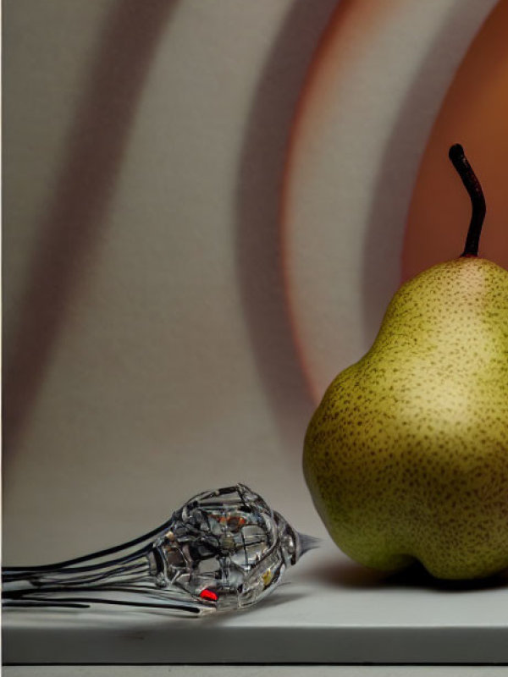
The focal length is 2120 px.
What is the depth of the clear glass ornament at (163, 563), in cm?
57.4
